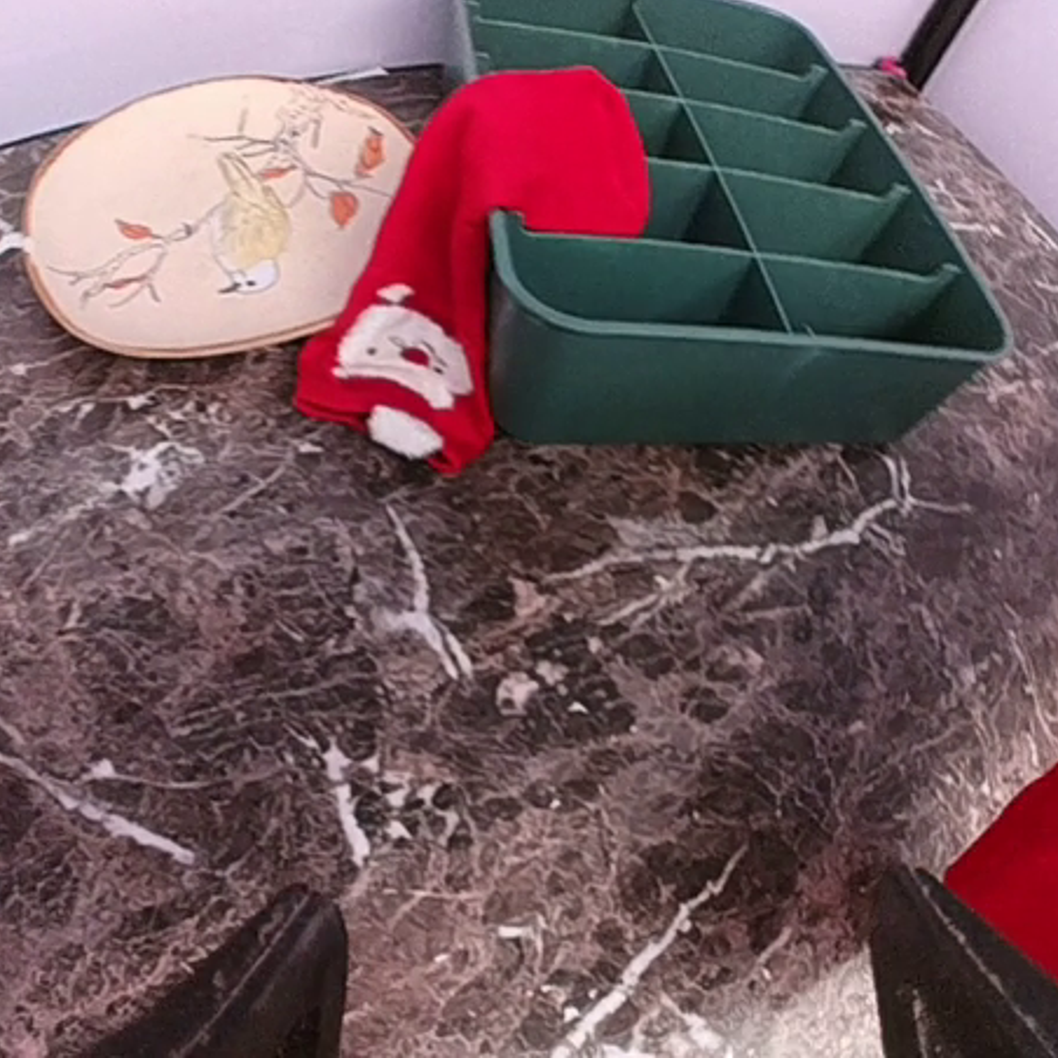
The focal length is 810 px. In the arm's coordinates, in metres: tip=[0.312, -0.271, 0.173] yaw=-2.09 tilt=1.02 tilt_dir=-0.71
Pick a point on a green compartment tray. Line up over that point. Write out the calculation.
Green compartment tray: pixel (712, 333)
Where the gripper would land: (449, 943)
Offset right in the picture ≈ 0.064 m
Offset up in the picture ≈ 0.185 m
Picture right, in the arm's axes = (cos(yaw), sin(yaw)) = (cos(-2.09), sin(-2.09)) = (-0.496, -0.868)
Picture up, in the arm's axes = (-sin(yaw), cos(yaw)) = (0.868, -0.496)
Move = offset right * picture right + offset up * picture up = 0.064 * (-0.496, -0.868) + 0.185 * (0.868, -0.496) = (0.129, -0.147) m
Target = tip + move = (0.312, -0.271) + (0.129, -0.147) = (0.441, -0.418) m
Distance to move = sqrt(0.129^2 + (-0.147)^2) = 0.196 m
Lined up already (within 0.02 m)? 0.196 >= 0.02, so no
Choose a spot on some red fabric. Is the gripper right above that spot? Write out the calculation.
Red fabric: pixel (534, 143)
Where the gripper would land: (449, 943)
Offset right in the picture ≈ -0.002 m
Offset up in the picture ≈ 0.267 m
Picture right, in the arm's axes = (cos(yaw), sin(yaw)) = (cos(-2.09), sin(-2.09)) = (-0.496, -0.868)
Picture up, in the arm's axes = (-sin(yaw), cos(yaw)) = (0.868, -0.496)
Move = offset right * picture right + offset up * picture up = -0.002 * (-0.496, -0.868) + 0.267 * (0.868, -0.496) = (0.233, -0.131) m
Target = tip + move = (0.312, -0.271) + (0.233, -0.131) = (0.545, -0.402) m
Distance to move = sqrt(0.233^2 + (-0.131)^2) = 0.267 m
Lined up (within 0.02 m)? 0.267 >= 0.02, so no
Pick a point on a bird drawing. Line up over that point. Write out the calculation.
Bird drawing: pixel (249, 221)
Where the gripper would land: (449, 943)
Offset right in the picture ≈ -0.120 m
Offset up in the picture ≈ 0.284 m
Picture right, in the arm's axes = (cos(yaw), sin(yaw)) = (cos(-2.09), sin(-2.09)) = (-0.496, -0.868)
Picture up, in the arm's axes = (-sin(yaw), cos(yaw)) = (0.868, -0.496)
Move = offset right * picture right + offset up * picture up = -0.120 * (-0.496, -0.868) + 0.284 * (0.868, -0.496) = (0.306, -0.037) m
Target = tip + move = (0.312, -0.271) + (0.306, -0.037) = (0.618, -0.308) m
Distance to move = sqrt(0.306^2 + (-0.037)^2) = 0.308 m
Lined up already (within 0.02 m)? 0.308 >= 0.02, so no
